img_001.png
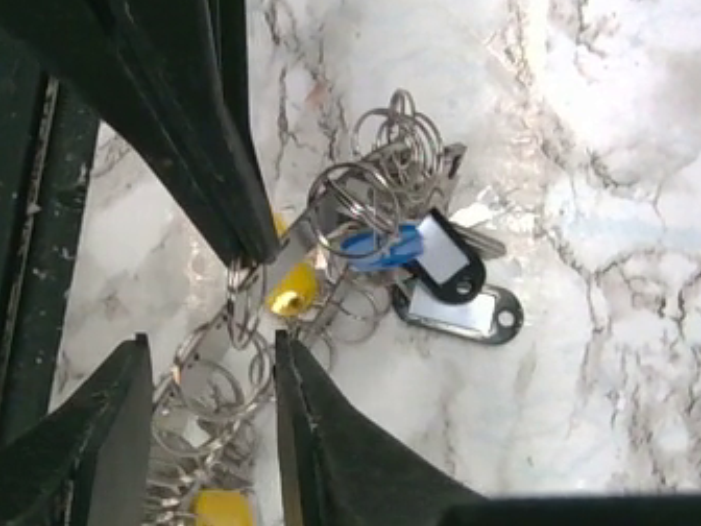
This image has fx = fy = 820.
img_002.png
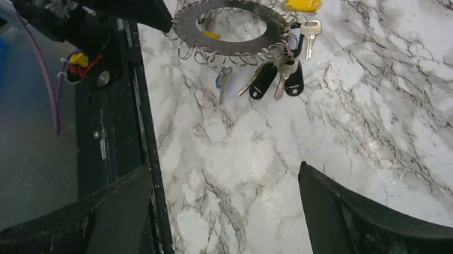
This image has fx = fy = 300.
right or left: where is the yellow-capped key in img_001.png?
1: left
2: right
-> 1: left
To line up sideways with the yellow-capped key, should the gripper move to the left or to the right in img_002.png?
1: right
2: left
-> 1: right
